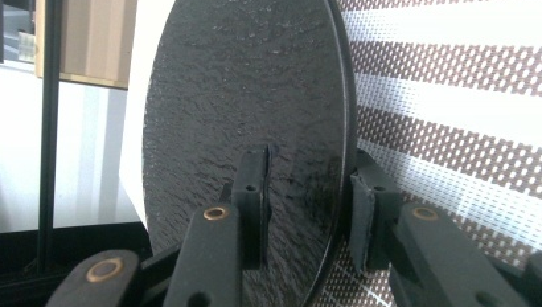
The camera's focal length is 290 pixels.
Is pixel (493,109) less than 0.06 meters away from where the picture was taken?
A: No
B: Yes
A

farther from camera: pixel (275,85) than pixel (358,257)?
A: No
B: Yes
B

Length of the straight line joining pixel (493,109) and pixel (78,195)?
A: 0.834 meters
B: 1.571 meters
B

Work out how far pixel (32,163) is from the camera's viewpoint.
A: 1.153 meters
B: 0.544 meters
A

